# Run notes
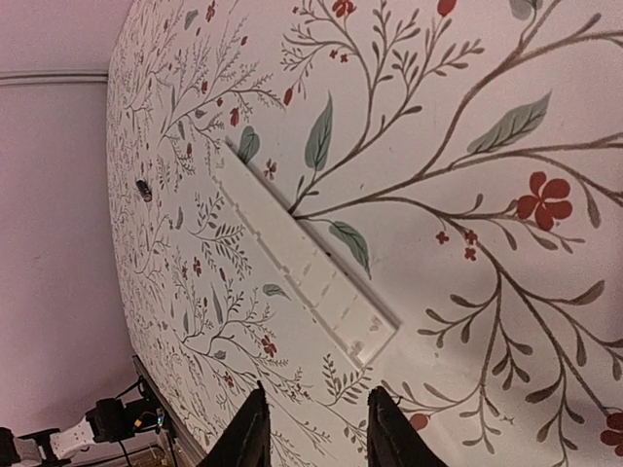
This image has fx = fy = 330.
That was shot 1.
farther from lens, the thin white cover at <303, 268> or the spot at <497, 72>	thin white cover at <303, 268>
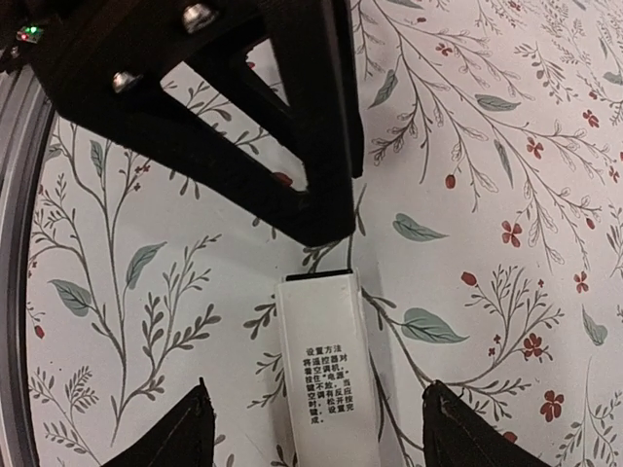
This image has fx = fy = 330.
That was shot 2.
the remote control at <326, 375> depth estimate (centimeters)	10.4
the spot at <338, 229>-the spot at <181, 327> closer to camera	spot at <338, 229>
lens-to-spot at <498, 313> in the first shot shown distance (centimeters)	8.7
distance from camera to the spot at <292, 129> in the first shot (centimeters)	14.7
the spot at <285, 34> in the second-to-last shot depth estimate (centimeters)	14.2
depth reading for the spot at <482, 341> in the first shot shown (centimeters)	9.1
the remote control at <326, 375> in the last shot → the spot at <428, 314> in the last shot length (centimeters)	5.8
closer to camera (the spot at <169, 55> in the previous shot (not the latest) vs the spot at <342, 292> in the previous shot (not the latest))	spot at <342, 292> in the previous shot (not the latest)
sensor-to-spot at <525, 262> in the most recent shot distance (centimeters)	14.4
